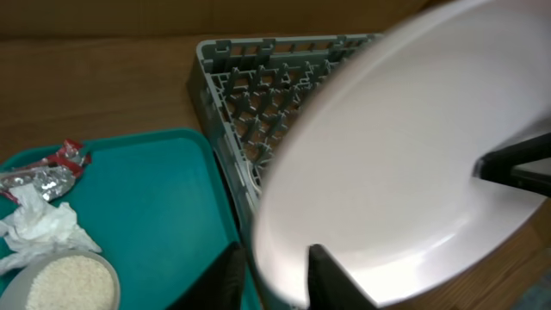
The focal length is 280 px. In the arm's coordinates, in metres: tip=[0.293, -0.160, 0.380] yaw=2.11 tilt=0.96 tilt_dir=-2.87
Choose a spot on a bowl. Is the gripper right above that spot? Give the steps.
Bowl: pixel (15, 293)
Spot straight below the gripper: (252, 261)
Offset right in the image ≈ -0.190 m
Offset up in the image ≈ -0.014 m
Image right, in the arm's axes = (cos(yaw), sin(yaw)) = (cos(2.11), sin(2.11)) = (-0.513, 0.858)
Image up, in the arm's axes = (-sin(yaw), cos(yaw)) = (-0.858, -0.513)
Move = offset right × image right + offset up × image up = -0.190 × (-0.513, 0.858) + (-0.014) × (-0.858, -0.513) = (0.109, -0.156) m
New position = tip + move = (0.293, -0.160) + (0.109, -0.156) = (0.402, -0.316) m
Distance to move = √(0.109² + (-0.156)²) = 0.190 m
Lined up (within 0.02 m)? 0.190 ≥ 0.02, so no
